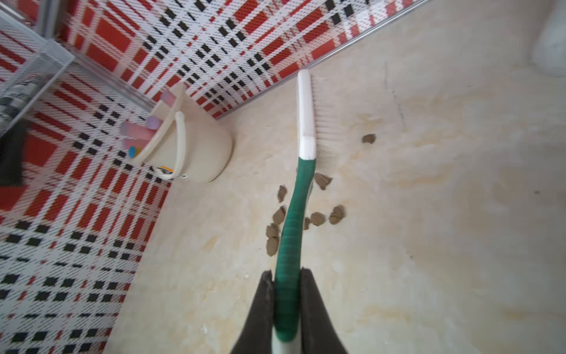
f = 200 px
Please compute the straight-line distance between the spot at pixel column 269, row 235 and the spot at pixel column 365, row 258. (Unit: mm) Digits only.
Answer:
163
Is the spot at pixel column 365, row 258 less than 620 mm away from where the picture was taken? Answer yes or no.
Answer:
Yes.
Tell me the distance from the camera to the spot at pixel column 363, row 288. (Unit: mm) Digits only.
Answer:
236
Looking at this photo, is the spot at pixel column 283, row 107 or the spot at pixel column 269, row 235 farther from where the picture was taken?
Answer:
spot at pixel column 283, row 107
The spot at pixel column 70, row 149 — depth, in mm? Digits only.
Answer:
577
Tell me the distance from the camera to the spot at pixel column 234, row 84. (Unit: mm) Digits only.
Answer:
670
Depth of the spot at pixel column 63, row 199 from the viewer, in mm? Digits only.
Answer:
549
